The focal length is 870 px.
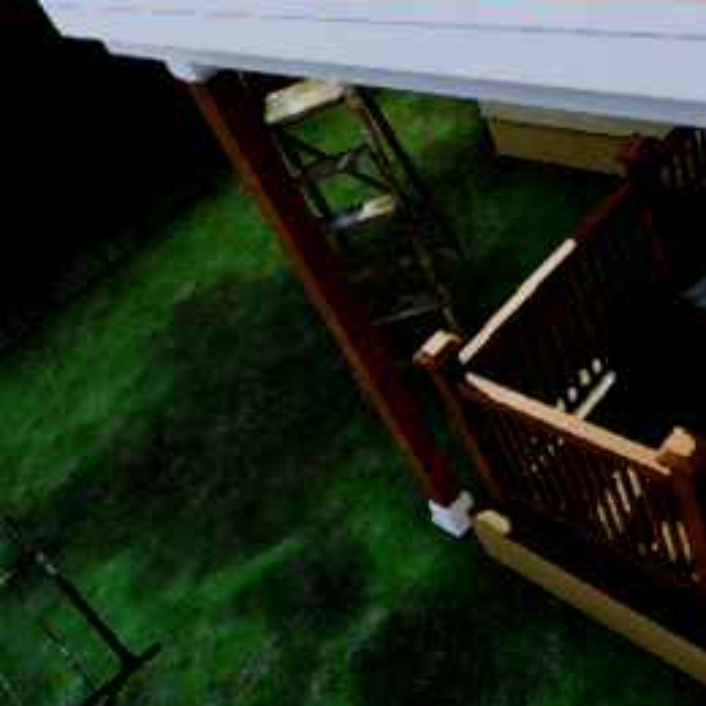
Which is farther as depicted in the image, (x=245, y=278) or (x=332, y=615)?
(x=245, y=278)

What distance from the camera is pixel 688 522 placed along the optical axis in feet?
9.57

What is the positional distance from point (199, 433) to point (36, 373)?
2213 mm

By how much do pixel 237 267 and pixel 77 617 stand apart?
325 centimetres

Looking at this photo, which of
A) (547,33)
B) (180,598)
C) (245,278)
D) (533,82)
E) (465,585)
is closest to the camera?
(547,33)

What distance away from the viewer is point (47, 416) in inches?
278

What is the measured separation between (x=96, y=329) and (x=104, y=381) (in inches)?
31.8

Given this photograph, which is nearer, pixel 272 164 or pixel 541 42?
pixel 541 42

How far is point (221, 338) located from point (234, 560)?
220 centimetres

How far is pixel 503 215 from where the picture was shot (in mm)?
6494

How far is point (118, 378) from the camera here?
7035 millimetres

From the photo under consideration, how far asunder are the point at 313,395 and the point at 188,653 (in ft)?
6.10

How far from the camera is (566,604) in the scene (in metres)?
4.03

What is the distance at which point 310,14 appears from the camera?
5.87 feet

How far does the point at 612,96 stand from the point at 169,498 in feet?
15.7

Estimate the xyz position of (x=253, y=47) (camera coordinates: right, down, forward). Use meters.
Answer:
(-0.22, -0.70, 2.05)

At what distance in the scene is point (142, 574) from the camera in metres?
5.37

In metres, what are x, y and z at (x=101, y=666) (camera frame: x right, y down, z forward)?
(-1.38, 1.76, 4.98)

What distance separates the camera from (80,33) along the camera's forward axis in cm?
277

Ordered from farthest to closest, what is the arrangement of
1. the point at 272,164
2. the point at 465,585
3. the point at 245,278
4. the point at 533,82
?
the point at 245,278, the point at 465,585, the point at 272,164, the point at 533,82

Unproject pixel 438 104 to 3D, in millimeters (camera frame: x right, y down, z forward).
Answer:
(840, -2340, 8207)

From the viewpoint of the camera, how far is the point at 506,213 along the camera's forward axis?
6.50m
